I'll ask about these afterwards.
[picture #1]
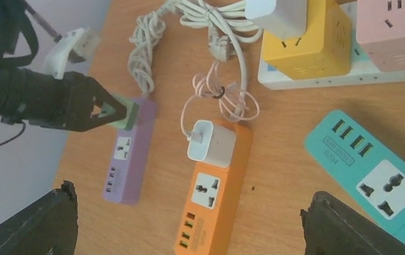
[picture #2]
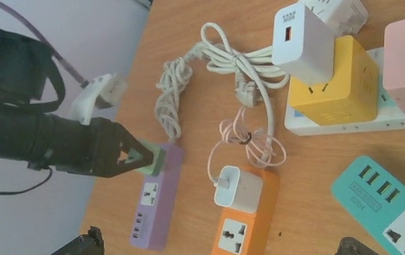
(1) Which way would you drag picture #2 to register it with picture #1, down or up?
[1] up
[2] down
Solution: [1] up
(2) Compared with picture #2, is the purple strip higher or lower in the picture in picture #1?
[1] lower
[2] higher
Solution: [2] higher
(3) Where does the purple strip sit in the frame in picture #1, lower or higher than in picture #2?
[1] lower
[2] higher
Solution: [2] higher
